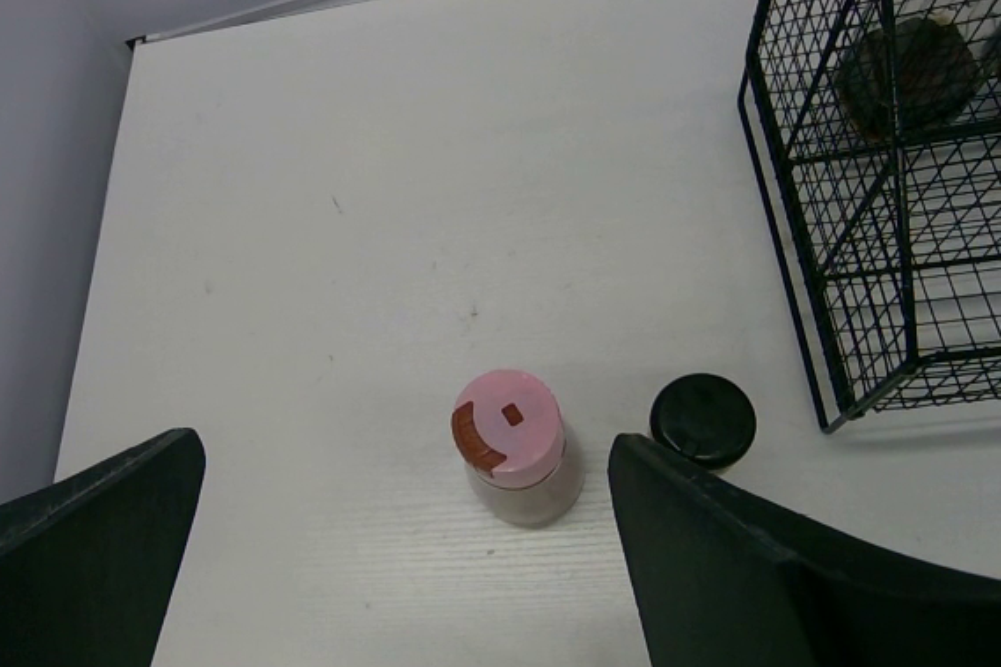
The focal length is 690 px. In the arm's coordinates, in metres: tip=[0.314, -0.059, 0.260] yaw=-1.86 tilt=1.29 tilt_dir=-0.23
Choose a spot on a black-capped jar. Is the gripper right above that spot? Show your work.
Black-capped jar: pixel (702, 417)
Going straight down, the gripper lands at: (514, 573)
Error right in the image ≈ 0.088 m
Error up in the image ≈ 0.047 m
Image right, in the arm's axes = (cos(yaw), sin(yaw)) = (cos(-1.86), sin(-1.86)) = (-0.285, -0.958)
Image up, in the arm's axes = (-sin(yaw), cos(yaw)) = (0.958, -0.285)
Move = error right * image right + error up * image up = 0.088 * (-0.285, -0.958) + 0.047 * (0.958, -0.285) = (0.020, -0.098) m
New position = tip + move = (0.314, -0.059) + (0.020, -0.098) = (0.334, -0.157) m
Length of the move = sqrt(0.020^2 + (-0.098)^2) = 0.100 m
Lined up (within 0.02 m)? 0.100 >= 0.02, so no
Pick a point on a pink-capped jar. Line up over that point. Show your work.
Pink-capped jar: pixel (509, 444)
Going straight down, the gripper lands at: (514, 573)
Error right in the image ≈ 0.010 m
Error up in the image ≈ 0.040 m
Image right, in the arm's axes = (cos(yaw), sin(yaw)) = (cos(-1.86), sin(-1.86)) = (-0.285, -0.958)
Image up, in the arm's axes = (-sin(yaw), cos(yaw)) = (0.958, -0.285)
Move = error right * image right + error up * image up = 0.010 * (-0.285, -0.958) + 0.040 * (0.958, -0.285) = (0.035, -0.021) m
New position = tip + move = (0.314, -0.059) + (0.035, -0.021) = (0.349, -0.080) m
Length of the move = sqrt(0.035^2 + (-0.021)^2) = 0.041 m
Already lined up (within 0.02 m)? 0.041 >= 0.02, so no
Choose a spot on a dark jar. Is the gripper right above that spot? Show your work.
Dark jar: pixel (913, 78)
Going straight down, the gripper lands at: (514, 573)
Error right in the image ≈ 0.220 m
Error up in the image ≈ 0.229 m
Image right, in the arm's axes = (cos(yaw), sin(yaw)) = (cos(-1.86), sin(-1.86)) = (-0.285, -0.958)
Image up, in the arm's axes = (-sin(yaw), cos(yaw)) = (0.958, -0.285)
Move = error right * image right + error up * image up = 0.220 * (-0.285, -0.958) + 0.229 * (0.958, -0.285) = (0.157, -0.276) m
New position = tip + move = (0.314, -0.059) + (0.157, -0.276) = (0.471, -0.335) m
Length of the move = sqrt(0.157^2 + (-0.276)^2) = 0.318 m
Lined up (within 0.02 m)? 0.318 >= 0.02, so no
